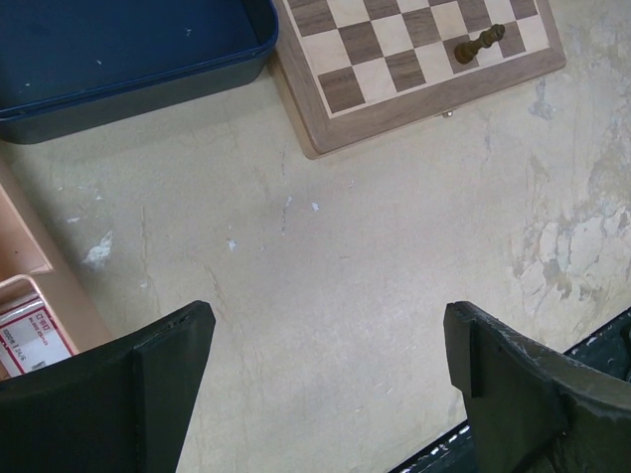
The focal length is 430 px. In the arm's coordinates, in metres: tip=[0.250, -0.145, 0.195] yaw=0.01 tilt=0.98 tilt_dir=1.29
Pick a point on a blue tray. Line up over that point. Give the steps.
Blue tray: at (53, 65)
Going straight down, the gripper lands at: (246, 292)
Offset right in the image ≈ -0.129 m
Offset up in the image ≈ 0.145 m
Image right, in the arm's axes = (cos(yaw), sin(yaw)) = (cos(0.01), sin(0.01)) = (1.000, 0.010)
Image up, in the arm's axes = (-sin(yaw), cos(yaw)) = (-0.010, 1.000)
Move = offset right × image right + offset up × image up = -0.129 × (1.000, 0.010) + 0.145 × (-0.010, 1.000) = (-0.130, 0.144) m
Target = tip + move = (0.250, -0.145) + (-0.130, 0.144) = (0.120, -0.001) m
Length of the move = √((-0.130)² + 0.144²) = 0.194 m
Lined up before moving (within 0.02 m)? 0.194 ≥ 0.02, so no
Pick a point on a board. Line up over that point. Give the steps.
Board: at (369, 71)
Going straight down, the gripper lands at: (246, 292)
Offset right in the image ≈ 0.084 m
Offset up in the image ≈ 0.173 m
Image right, in the arm's axes = (cos(yaw), sin(yaw)) = (cos(0.01), sin(0.01)) = (1.000, 0.010)
Image up, in the arm's axes = (-sin(yaw), cos(yaw)) = (-0.010, 1.000)
Move = offset right × image right + offset up × image up = 0.084 × (1.000, 0.010) + 0.173 × (-0.010, 1.000) = (0.082, 0.174) m
Target = tip + move = (0.250, -0.145) + (0.082, 0.174) = (0.332, 0.029) m
Length of the move = √(0.082² + 0.174²) = 0.192 m
Lined up before moving (within 0.02 m)? 0.192 ≥ 0.02, so no
